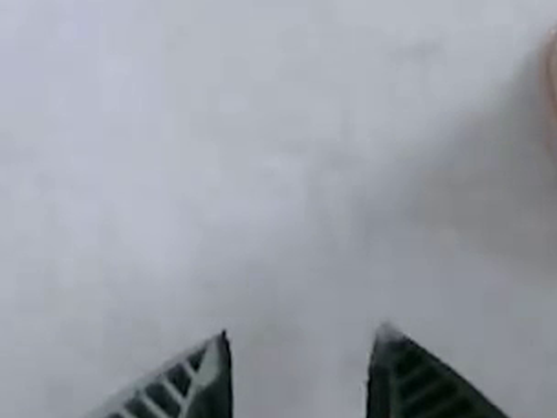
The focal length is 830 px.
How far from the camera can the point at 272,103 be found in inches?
7.46

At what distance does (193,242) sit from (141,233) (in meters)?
0.012

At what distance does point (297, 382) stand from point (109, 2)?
0.325 feet

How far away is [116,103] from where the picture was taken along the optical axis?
192 millimetres

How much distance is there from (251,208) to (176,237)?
0.018m

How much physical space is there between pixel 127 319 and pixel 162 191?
30mm

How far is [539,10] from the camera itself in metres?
0.186

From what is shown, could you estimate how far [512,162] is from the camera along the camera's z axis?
0.182 meters

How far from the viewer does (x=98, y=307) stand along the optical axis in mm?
183

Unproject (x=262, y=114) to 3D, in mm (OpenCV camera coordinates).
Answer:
(-4, -22, 189)

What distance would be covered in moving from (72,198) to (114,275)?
0.020m

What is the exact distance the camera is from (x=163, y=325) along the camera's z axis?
0.595 ft

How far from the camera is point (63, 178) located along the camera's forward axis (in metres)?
0.189

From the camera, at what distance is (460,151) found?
0.183 meters

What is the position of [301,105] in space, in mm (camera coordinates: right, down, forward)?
(5, -24, 189)

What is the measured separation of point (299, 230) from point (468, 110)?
4.6cm

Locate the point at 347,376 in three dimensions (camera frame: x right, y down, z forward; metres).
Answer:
(0.014, 0.035, 0.176)

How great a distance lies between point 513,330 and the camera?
0.175 metres
